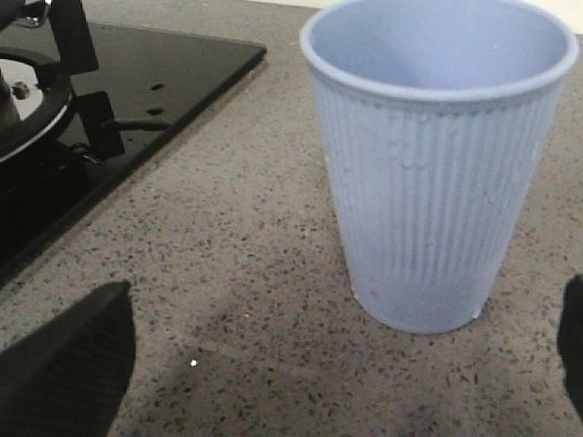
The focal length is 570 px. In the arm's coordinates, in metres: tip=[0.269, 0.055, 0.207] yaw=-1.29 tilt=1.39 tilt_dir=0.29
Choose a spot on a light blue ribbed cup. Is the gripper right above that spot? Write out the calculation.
Light blue ribbed cup: at (438, 168)
Spot straight below the gripper: below the picture
Offset right in the picture ≈ 0.023 m
Offset up in the picture ≈ 0.048 m
Picture right, in the arm's axes = (cos(yaw), sin(yaw)) = (cos(-1.29), sin(-1.29)) = (0.277, -0.961)
Picture up, in the arm's axes = (-sin(yaw), cos(yaw)) = (0.961, 0.277)
Move = offset right * picture right + offset up * picture up = 0.023 * (0.277, -0.961) + 0.048 * (0.961, 0.277) = (0.052, -0.009) m
Goal = tip + move = (0.269, 0.055) + (0.052, -0.009) = (0.321, 0.046) m
Distance to move = sqrt(0.052^2 + (-0.009)^2) = 0.053 m
Lined up (within 0.02 m)? 0.053 >= 0.02, so no
